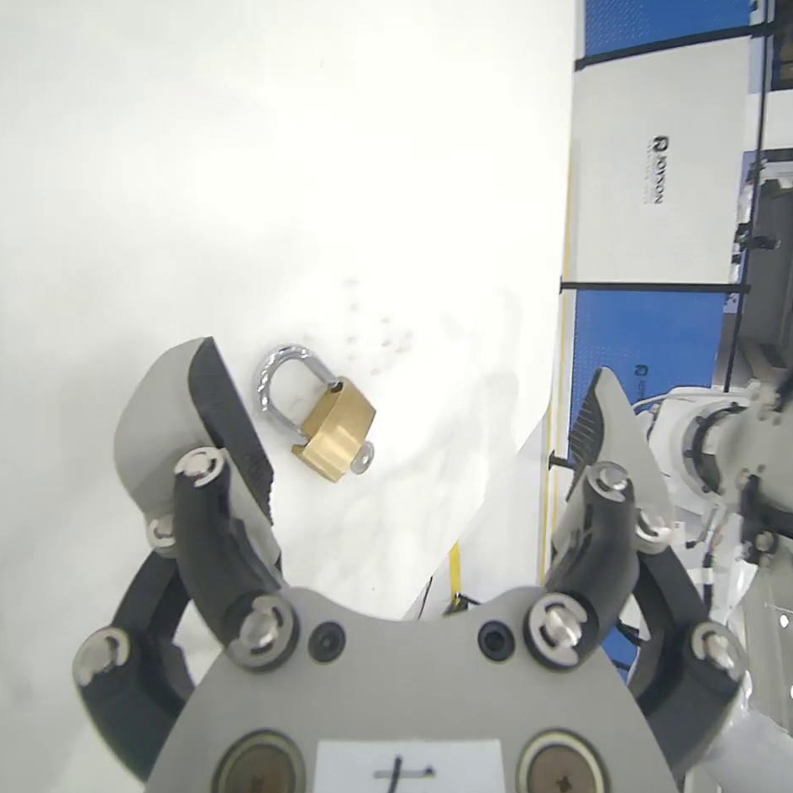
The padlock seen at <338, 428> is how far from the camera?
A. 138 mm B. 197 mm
B. 197 mm
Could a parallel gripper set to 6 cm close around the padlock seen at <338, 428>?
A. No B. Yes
B. Yes
